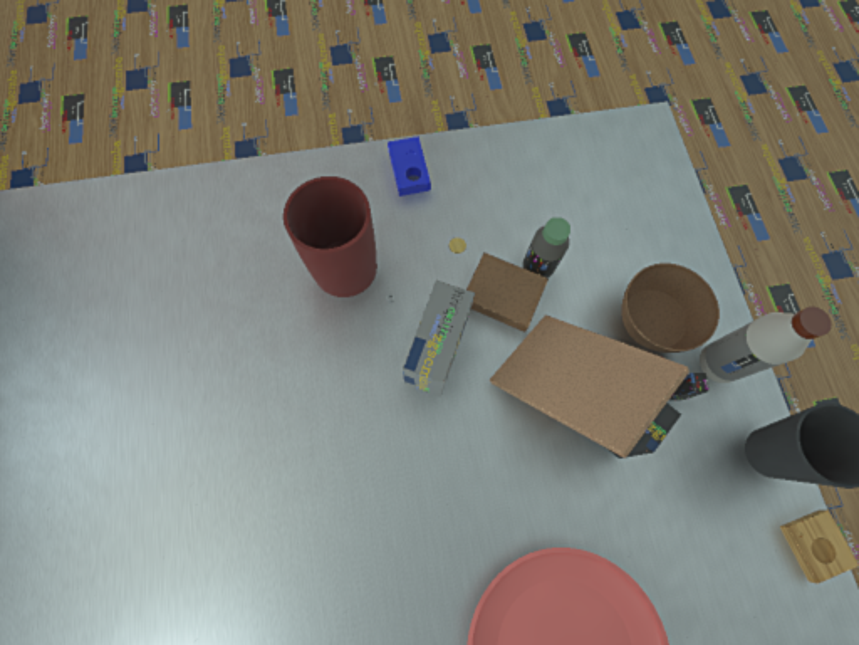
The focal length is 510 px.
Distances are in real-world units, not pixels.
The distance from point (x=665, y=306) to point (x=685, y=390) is 128 mm.
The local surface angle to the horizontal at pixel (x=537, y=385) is 39°.
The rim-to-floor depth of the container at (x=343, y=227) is 138 mm.
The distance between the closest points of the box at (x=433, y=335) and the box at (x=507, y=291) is 10 mm.
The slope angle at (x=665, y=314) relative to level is 0°.
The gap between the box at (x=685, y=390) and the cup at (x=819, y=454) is 77 mm.
